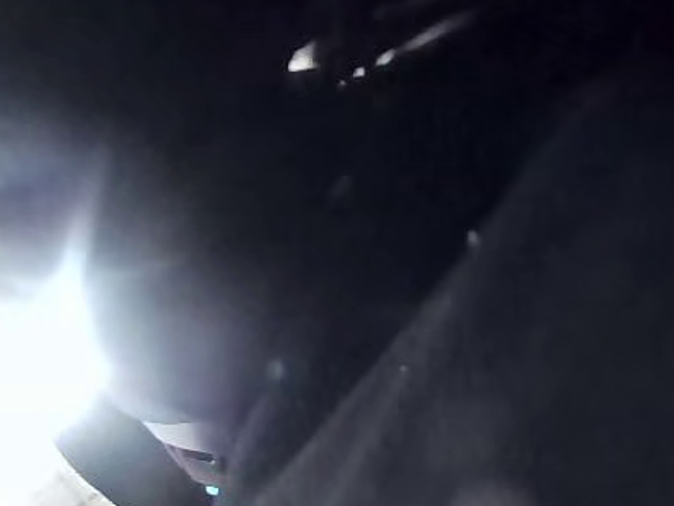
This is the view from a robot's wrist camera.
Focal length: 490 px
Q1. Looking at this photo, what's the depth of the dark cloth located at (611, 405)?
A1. approx. 3.5 cm

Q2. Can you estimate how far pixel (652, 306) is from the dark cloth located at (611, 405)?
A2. approx. 0.9 cm

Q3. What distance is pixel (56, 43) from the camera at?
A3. approx. 5.7 cm

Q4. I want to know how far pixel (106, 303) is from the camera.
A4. approx. 6.6 cm

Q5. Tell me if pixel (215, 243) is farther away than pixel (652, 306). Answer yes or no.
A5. yes

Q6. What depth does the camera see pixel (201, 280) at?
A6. approx. 6.6 cm

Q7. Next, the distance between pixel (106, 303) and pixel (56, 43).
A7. approx. 2.9 cm

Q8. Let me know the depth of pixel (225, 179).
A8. approx. 6.6 cm

